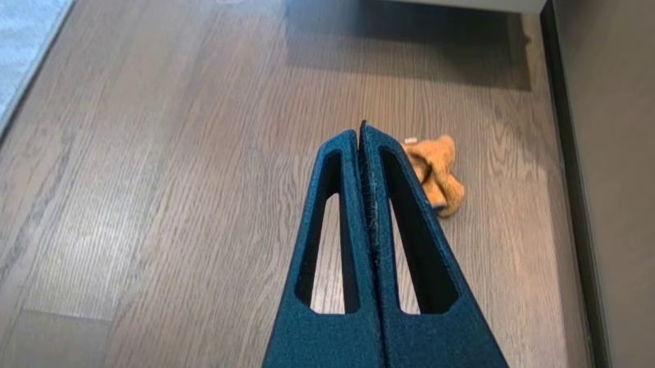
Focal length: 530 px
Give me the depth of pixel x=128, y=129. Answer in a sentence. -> Measured from the camera, pixel x=128, y=129 is 85.7 centimetres away.
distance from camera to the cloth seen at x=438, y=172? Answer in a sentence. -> The distance from the camera to the cloth seen at x=438, y=172 is 78.1 centimetres.
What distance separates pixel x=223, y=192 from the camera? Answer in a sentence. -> The scene depth at pixel x=223, y=192 is 80.9 centimetres.
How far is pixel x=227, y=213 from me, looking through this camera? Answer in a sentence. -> Pixel x=227, y=213 sits 79.2 centimetres from the camera.
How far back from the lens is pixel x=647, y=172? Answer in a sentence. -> The estimated depth of pixel x=647, y=172 from the camera is 63.4 centimetres.
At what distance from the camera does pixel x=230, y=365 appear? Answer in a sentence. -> Pixel x=230, y=365 appears at a camera distance of 68.6 centimetres.
